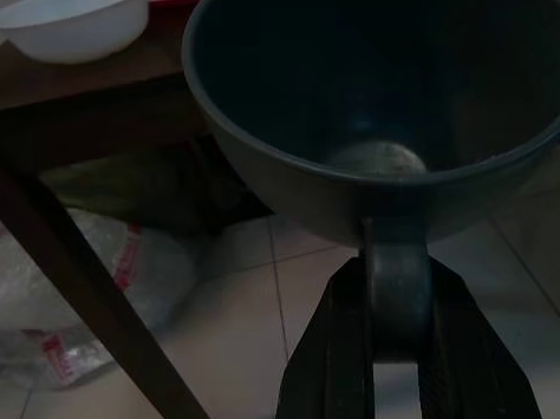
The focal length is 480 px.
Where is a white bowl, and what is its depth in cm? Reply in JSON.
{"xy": [84, 21], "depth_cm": 40.2}
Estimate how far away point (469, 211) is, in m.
0.09
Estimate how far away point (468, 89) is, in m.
0.15
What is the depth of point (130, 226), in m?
1.01
